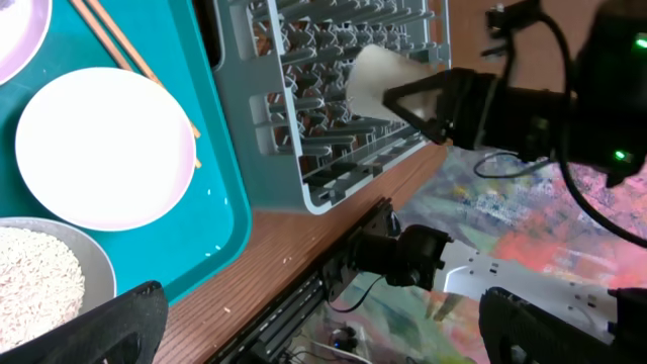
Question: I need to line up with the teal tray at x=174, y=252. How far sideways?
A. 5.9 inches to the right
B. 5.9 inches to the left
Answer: B

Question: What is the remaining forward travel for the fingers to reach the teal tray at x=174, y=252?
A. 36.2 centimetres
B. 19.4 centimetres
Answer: B

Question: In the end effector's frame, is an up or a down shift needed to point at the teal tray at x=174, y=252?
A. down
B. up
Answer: A

